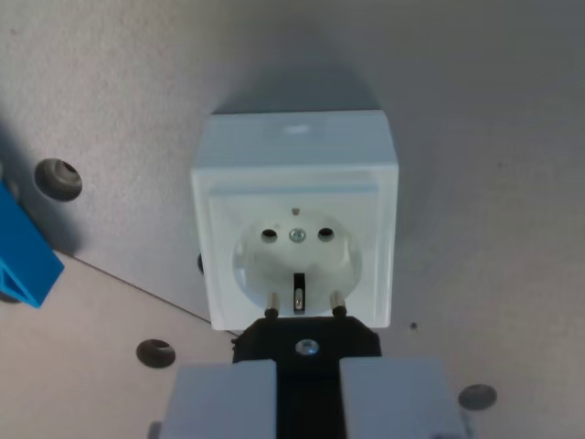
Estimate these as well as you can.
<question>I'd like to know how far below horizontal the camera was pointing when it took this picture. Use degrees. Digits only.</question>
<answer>60</answer>
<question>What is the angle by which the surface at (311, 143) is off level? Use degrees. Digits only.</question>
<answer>89</answer>
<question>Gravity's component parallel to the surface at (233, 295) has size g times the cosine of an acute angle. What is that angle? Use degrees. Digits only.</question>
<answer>77</answer>
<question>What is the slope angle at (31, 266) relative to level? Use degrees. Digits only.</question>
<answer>88</answer>
